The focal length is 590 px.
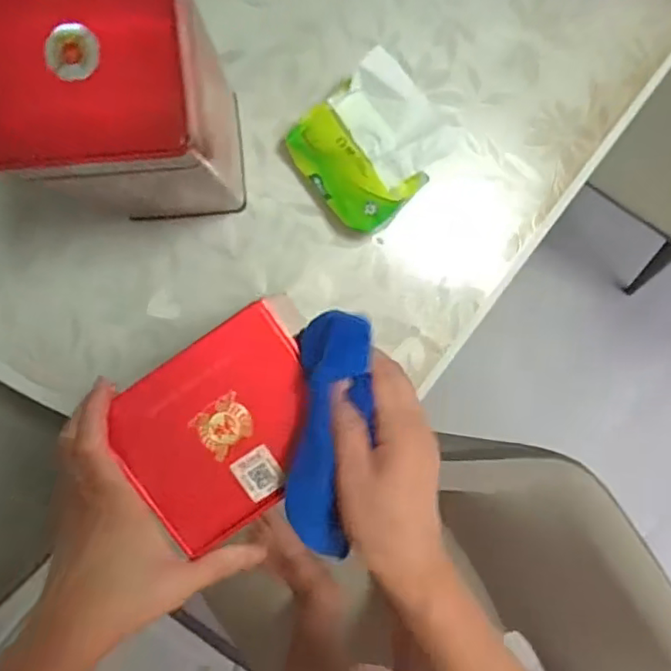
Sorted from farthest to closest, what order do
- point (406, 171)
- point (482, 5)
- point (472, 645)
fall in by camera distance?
point (482, 5), point (406, 171), point (472, 645)

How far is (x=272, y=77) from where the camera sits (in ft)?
2.026

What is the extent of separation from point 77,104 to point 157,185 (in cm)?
25.8

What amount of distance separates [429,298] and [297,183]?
186 mm

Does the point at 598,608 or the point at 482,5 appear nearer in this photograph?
the point at 482,5

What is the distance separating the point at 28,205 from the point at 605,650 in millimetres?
828

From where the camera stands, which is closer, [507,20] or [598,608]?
[507,20]

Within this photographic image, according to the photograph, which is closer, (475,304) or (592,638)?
(475,304)

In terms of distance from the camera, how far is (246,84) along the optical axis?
615 millimetres

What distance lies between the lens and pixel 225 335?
1.162ft

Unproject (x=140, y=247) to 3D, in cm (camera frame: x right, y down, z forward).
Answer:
(-20.1, -9.0, 61.3)

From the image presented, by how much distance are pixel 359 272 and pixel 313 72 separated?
21.3 cm

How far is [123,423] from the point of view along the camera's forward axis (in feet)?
1.143

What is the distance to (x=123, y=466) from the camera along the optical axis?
345 millimetres

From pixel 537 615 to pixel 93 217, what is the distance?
2.486ft

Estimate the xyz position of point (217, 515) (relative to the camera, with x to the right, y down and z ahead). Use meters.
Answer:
(-0.072, 0.110, 0.361)

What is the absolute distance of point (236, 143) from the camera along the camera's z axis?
0.608 m

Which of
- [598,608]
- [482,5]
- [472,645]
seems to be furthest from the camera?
[598,608]

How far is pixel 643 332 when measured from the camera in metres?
1.514

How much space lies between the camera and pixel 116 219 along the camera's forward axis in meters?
0.607

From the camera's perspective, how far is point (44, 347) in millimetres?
621

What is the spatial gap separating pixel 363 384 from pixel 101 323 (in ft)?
1.286

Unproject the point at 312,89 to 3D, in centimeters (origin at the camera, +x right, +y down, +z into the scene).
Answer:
(-2.4, -25.6, 61.7)
